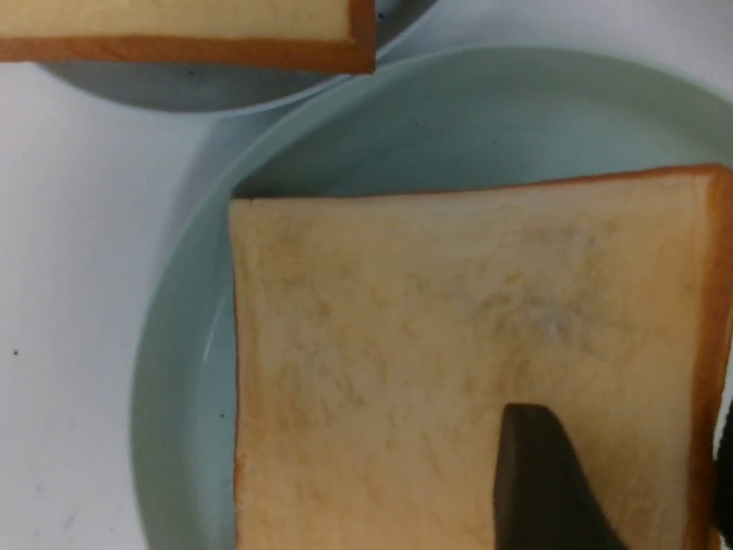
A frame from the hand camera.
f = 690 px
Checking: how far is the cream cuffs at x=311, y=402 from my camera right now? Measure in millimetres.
no cream cuffs in view
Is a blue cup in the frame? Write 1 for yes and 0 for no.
0
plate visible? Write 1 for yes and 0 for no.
1
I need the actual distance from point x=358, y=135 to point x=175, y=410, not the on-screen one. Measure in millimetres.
94
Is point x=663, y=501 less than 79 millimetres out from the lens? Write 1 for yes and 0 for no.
0
